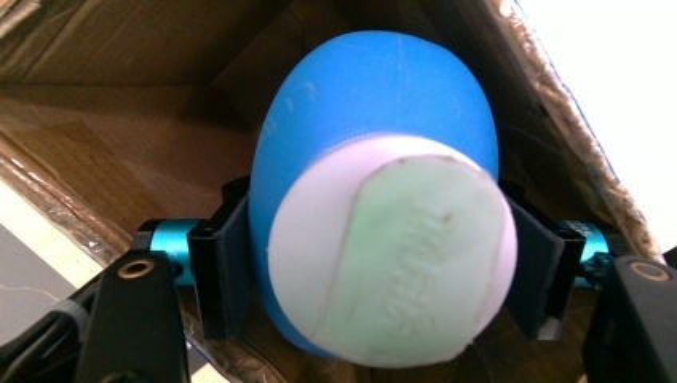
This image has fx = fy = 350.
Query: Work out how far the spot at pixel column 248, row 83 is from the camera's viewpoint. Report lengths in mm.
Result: 225 millimeters
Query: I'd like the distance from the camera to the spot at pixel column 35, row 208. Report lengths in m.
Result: 0.070 meters
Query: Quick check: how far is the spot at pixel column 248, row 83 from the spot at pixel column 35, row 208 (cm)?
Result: 17.1 centimeters
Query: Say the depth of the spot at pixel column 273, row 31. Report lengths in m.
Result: 0.217 meters
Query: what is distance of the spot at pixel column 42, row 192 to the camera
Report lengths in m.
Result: 0.071 meters
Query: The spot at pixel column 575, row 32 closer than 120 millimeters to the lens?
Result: no
